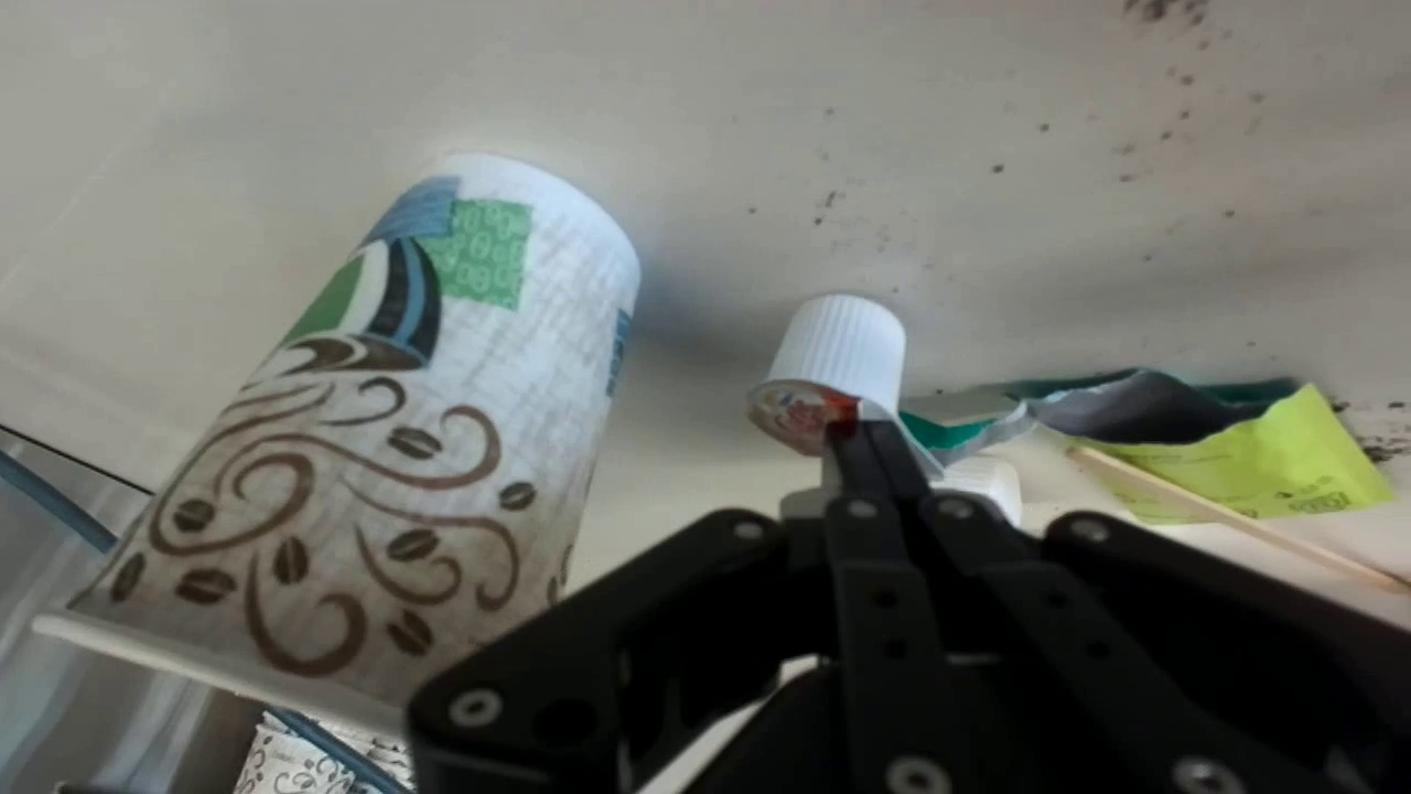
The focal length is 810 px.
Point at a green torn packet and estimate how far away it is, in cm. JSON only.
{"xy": [1246, 462], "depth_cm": 17.8}
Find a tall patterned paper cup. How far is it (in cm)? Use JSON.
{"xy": [397, 441], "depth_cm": 13.7}
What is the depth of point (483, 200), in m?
0.168
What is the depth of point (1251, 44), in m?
0.114
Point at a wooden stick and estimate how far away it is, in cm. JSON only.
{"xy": [1225, 513], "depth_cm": 20.3}
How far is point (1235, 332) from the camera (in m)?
0.164
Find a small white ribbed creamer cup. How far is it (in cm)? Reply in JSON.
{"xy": [842, 346], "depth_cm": 17.7}
